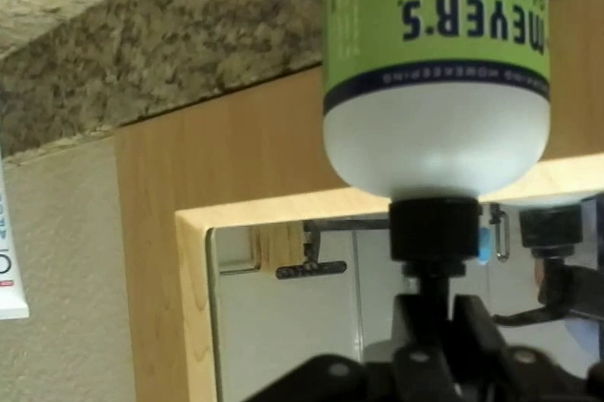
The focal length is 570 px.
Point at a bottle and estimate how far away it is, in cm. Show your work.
Location: (436, 133)
Edges: (323, 93), (550, 93)
Apparent size = 550 - 323 = 227 px
Actual size ~ 6.5 cm
Distance from the camera = focal length * actual size / apparent size = 570 * 6.5 / 227 = 16.3 cm
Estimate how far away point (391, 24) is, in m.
0.15
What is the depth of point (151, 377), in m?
0.35
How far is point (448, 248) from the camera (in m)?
0.16
